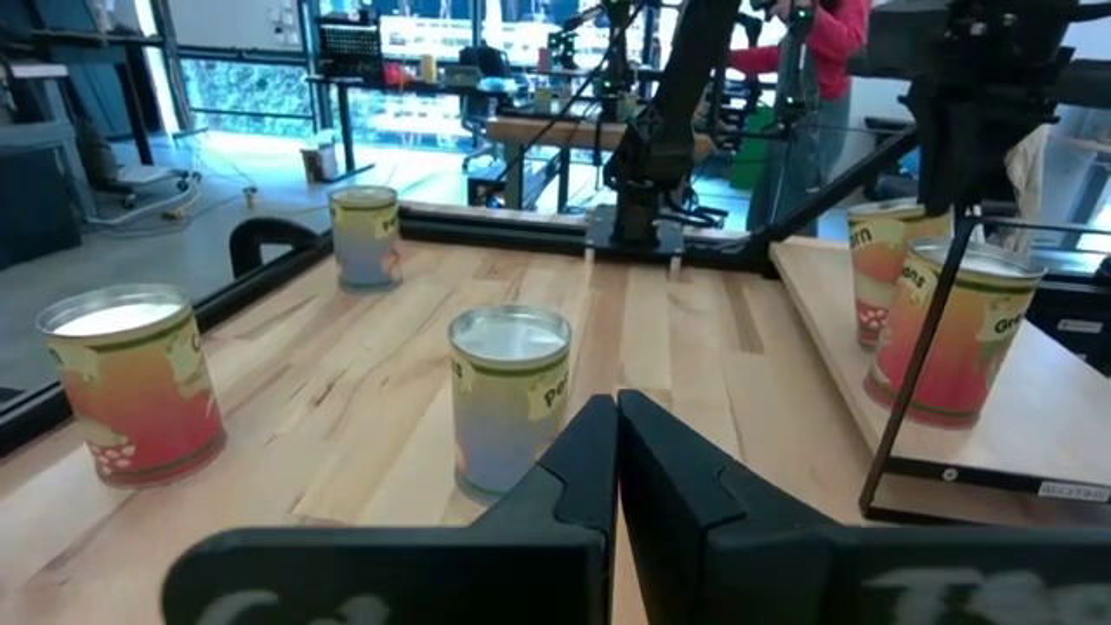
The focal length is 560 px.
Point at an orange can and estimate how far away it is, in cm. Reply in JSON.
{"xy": [889, 223], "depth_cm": 38.2}
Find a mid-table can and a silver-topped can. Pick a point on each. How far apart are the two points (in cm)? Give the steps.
Mid-table can: at (511, 339), depth ~ 30.3 cm
Silver-topped can: at (360, 205), depth ~ 54.1 cm
Difference across the image ~ 20.5 cm
Depth difference = 54.1 - 30.3 = 23.8 cm
Straight-line distance = sqrt(difference across the image**2 + depth difference**2) = sqrt(20.5**2 + 23.8**2) = 31.4 cm
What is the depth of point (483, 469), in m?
0.315
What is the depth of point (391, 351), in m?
0.475
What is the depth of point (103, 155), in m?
3.368
